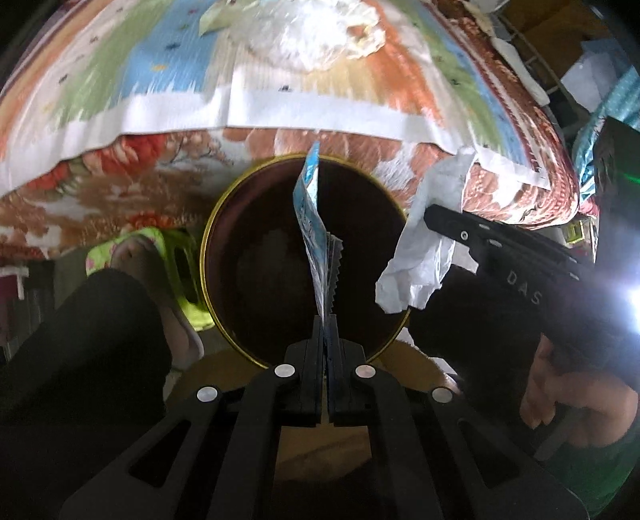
How far into the scene is the round gold-rimmed bin at (208, 240), counting from the camera, in centimetres? Round it. Just the number. -> 21
At what distance from the camera does the spot at pixel (518, 285) appear, in centimetres? Round it. Just the number. -> 8
The spot at pixel (276, 177) — depth, in centimetres? Round it. Just the number. -> 26
